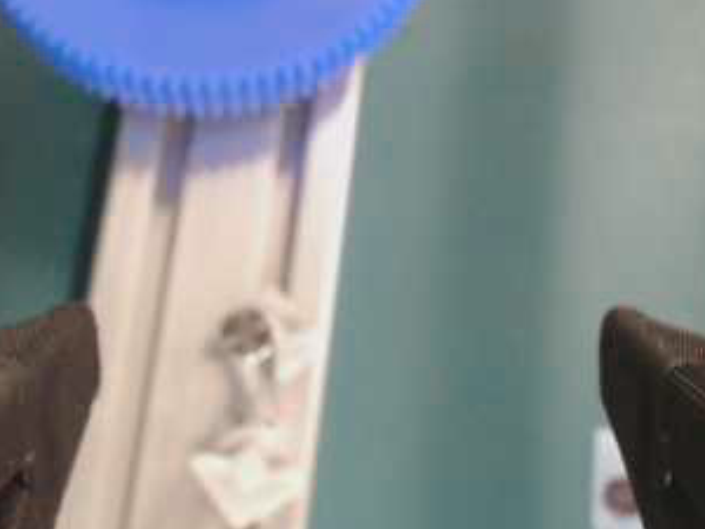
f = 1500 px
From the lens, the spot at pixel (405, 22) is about 17.4 inches away.
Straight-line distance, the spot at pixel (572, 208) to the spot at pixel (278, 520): 5.0 inches.
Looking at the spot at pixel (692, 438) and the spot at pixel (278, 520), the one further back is the spot at pixel (278, 520).
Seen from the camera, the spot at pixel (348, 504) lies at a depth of 15.1 inches.
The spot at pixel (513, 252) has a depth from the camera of 16.1 inches.
